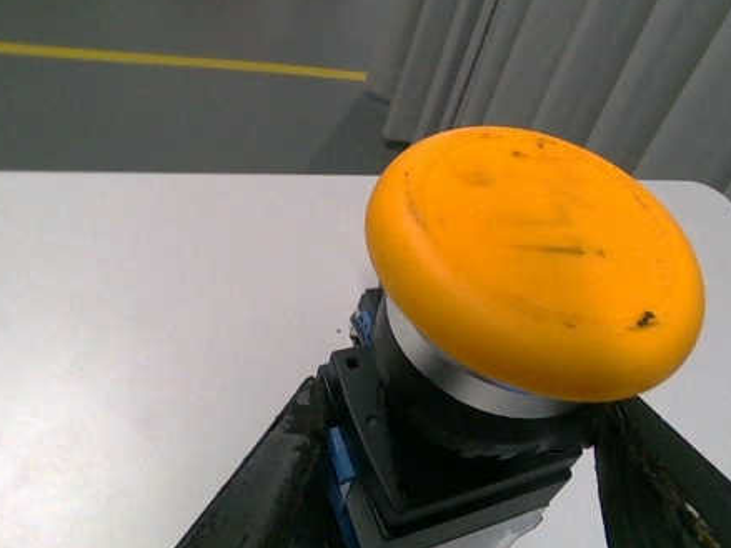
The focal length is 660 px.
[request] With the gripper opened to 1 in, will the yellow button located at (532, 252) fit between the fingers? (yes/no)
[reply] no
